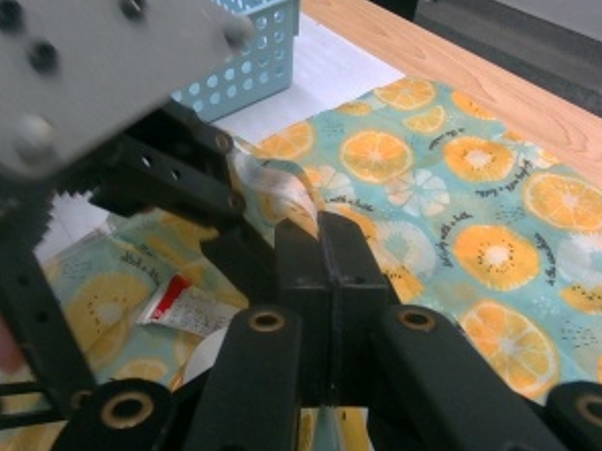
[request] Please tell me whether the surface at (297, 391) or the surface at (153, 283) is farther from the camera.
[reply] Between the surface at (297, 391) and the surface at (153, 283), the greater distance from the camera belongs to the surface at (153, 283).
[request] Find the distance between the surface at (312, 143) and the camera. Use centimeters.
[reply] In camera coordinates, the surface at (312, 143) has a depth of 32.7 cm.
[request] Of the surface at (324, 31) and the surface at (413, 389), which is a longer way from the camera?
[reply] As for the surface at (324, 31) and the surface at (413, 389), the farther away is the surface at (324, 31).
[request] what depth is the surface at (295, 376) at
Use centimeters.
[reply] The depth of the surface at (295, 376) is 7.5 cm.
[request] The surface at (415, 145): more than 20 cm from the lens or not?
[reply] Yes
[request] The surface at (153, 283) and the surface at (312, 143): distance? Use centimeters.
[reply] The segment joining the surface at (153, 283) and the surface at (312, 143) has a length of 15.2 cm.
[request] Please give distance of the surface at (297, 391) from the surface at (413, 389). Use centimeters.
[reply] The estimated distance from the surface at (413, 389) to the surface at (297, 391) is 1.9 cm.
